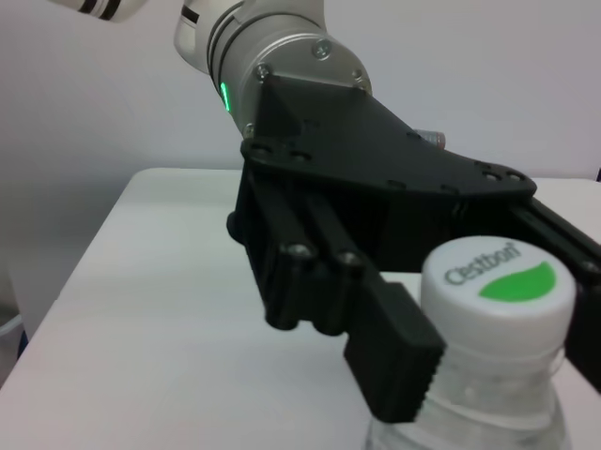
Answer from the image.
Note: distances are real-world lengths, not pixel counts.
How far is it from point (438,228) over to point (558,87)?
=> 58.3 cm
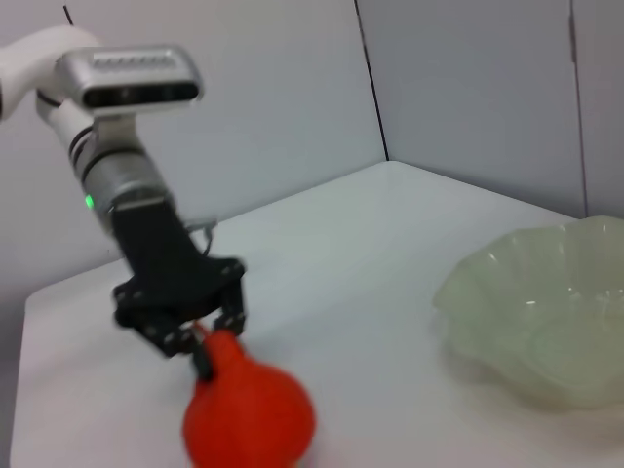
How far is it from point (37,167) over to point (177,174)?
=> 18.5 cm
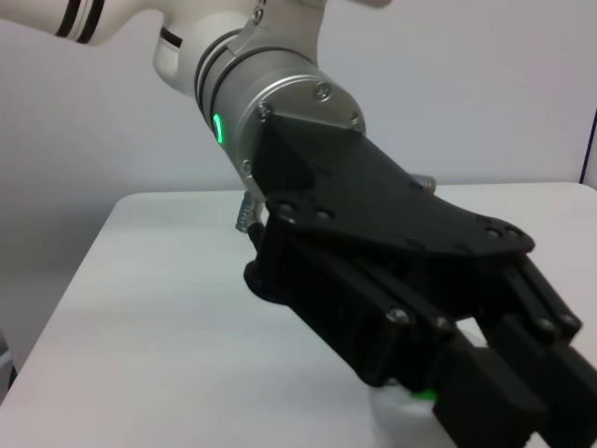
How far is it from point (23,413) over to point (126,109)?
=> 38.1 cm
